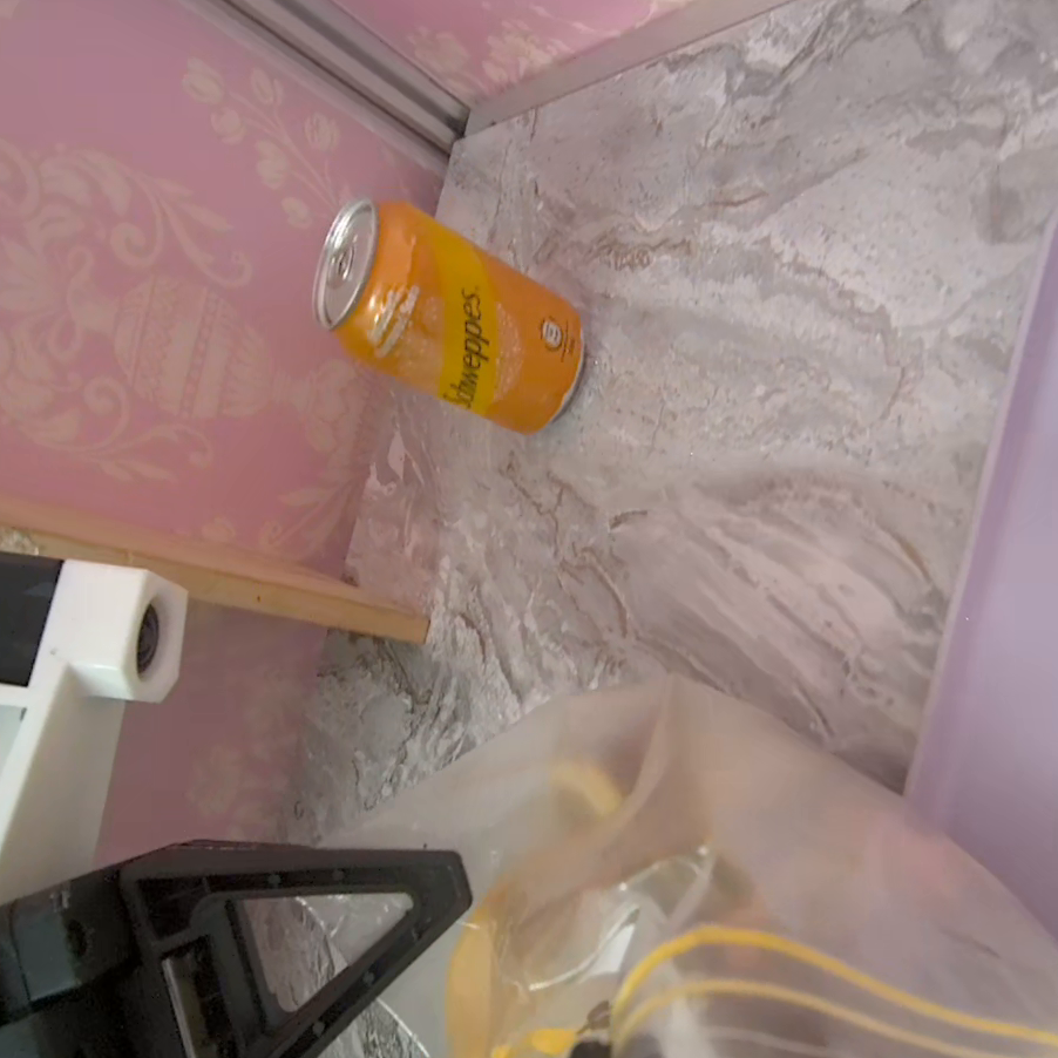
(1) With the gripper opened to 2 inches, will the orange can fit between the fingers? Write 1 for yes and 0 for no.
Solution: 0
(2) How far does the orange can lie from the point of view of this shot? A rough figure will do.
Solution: 13 inches
